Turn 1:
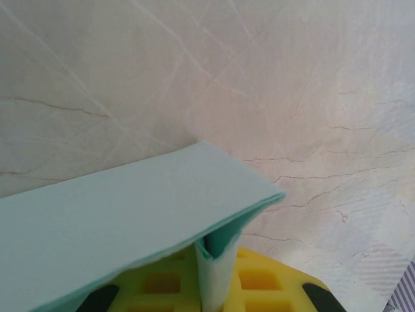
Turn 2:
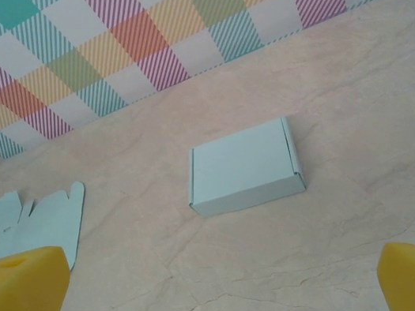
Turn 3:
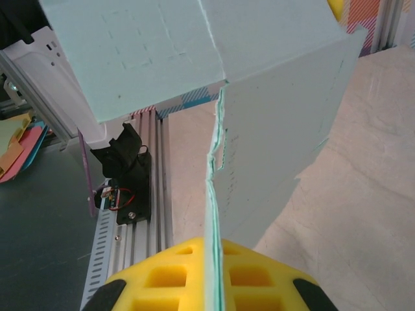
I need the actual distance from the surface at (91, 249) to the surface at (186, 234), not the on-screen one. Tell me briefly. 18.7 centimetres
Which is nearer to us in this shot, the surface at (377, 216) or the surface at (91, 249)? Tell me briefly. That would be the surface at (377, 216).
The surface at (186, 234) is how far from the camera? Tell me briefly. Looks like 45.1 centimetres.
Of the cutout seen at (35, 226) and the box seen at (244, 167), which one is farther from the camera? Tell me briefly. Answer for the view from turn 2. Farther: the cutout
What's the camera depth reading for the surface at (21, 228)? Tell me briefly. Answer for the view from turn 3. 56.9 centimetres, roughly.
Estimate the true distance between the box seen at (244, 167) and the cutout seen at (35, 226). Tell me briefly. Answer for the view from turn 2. roughly 46.5 centimetres
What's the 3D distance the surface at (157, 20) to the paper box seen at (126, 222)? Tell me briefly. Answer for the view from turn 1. 4.6 centimetres or so.
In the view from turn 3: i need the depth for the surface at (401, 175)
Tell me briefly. The depth is 42.6 centimetres.
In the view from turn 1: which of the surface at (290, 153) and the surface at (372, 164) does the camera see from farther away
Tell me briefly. Looks like the surface at (372, 164).
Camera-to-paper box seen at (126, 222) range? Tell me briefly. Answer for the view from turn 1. It's 5.2 centimetres away.
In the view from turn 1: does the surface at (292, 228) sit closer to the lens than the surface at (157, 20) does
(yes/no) No
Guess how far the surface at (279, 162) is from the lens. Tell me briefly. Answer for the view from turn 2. Somewhere near 39.5 centimetres.
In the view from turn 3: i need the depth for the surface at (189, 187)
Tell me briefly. Approximately 52.8 centimetres.
